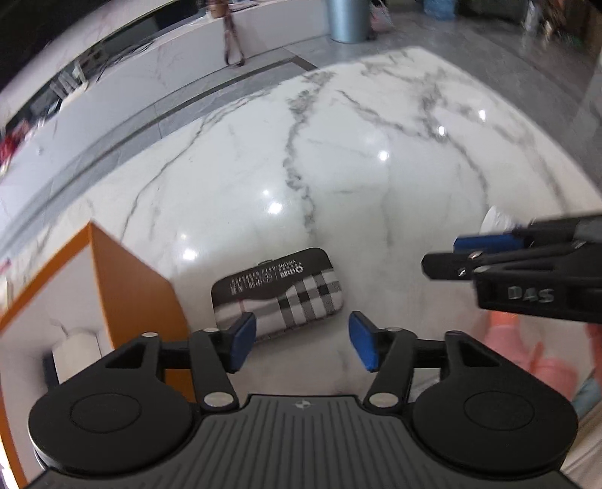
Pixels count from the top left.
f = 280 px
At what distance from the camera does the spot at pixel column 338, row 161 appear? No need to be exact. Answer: ~302 millimetres
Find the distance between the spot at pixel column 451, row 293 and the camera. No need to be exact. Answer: ~220 millimetres
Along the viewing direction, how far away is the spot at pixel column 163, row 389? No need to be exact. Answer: ~60 millimetres
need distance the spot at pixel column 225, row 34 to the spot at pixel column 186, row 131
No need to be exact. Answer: ~1224 millimetres
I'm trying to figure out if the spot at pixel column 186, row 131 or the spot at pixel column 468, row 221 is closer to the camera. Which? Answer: the spot at pixel column 468, row 221
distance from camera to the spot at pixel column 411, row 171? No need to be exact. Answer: ~284 millimetres
